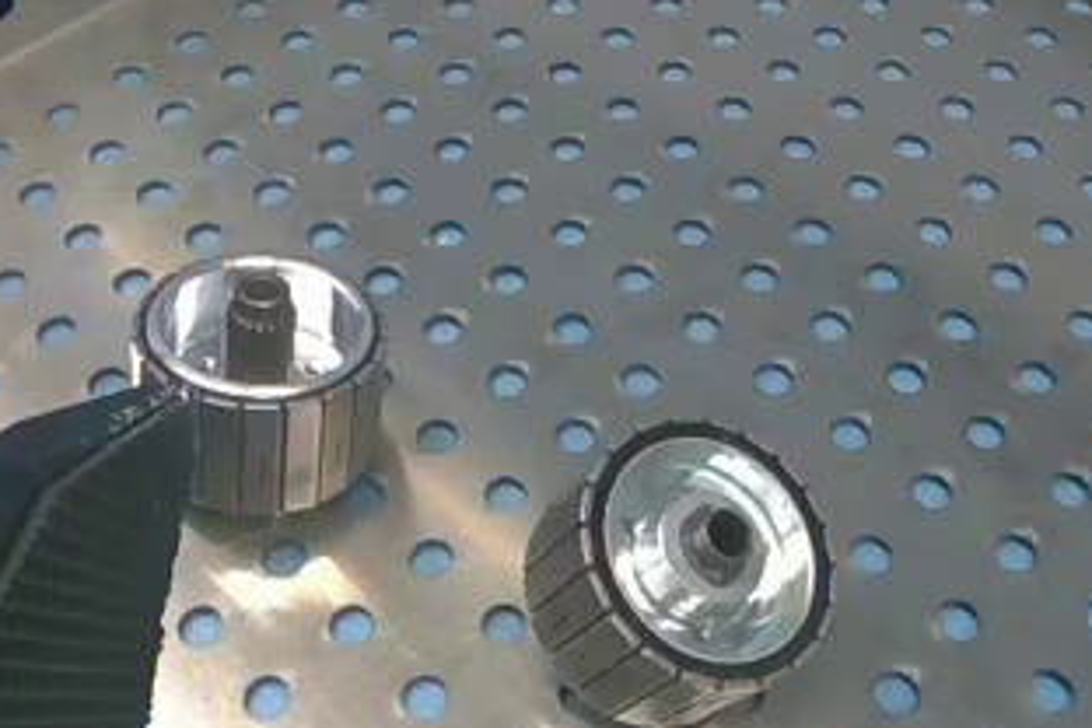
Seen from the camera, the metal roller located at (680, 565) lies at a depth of 19.0 centimetres.
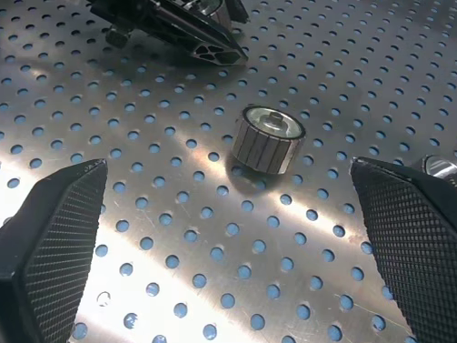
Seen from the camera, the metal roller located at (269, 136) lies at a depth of 18.6 centimetres.
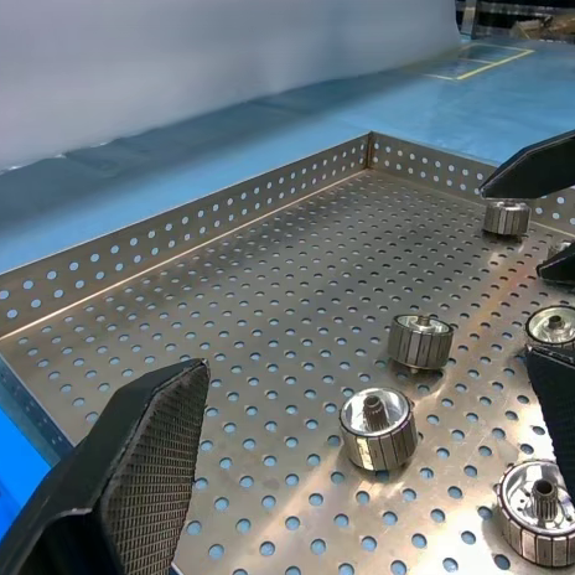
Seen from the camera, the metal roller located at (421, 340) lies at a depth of 25.8 centimetres.
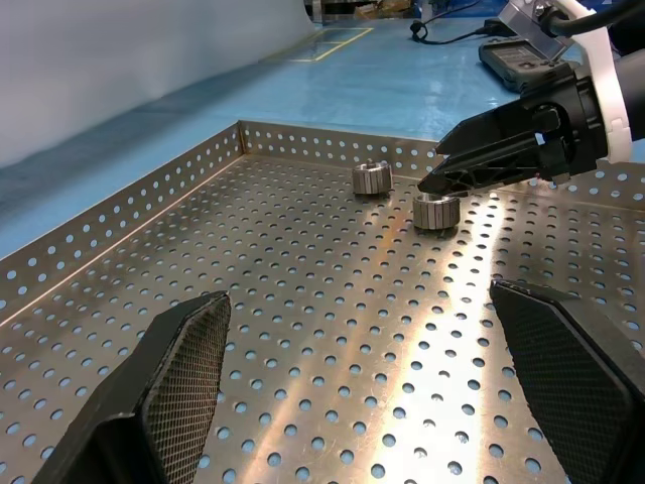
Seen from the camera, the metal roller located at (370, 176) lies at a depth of 34.3 centimetres.
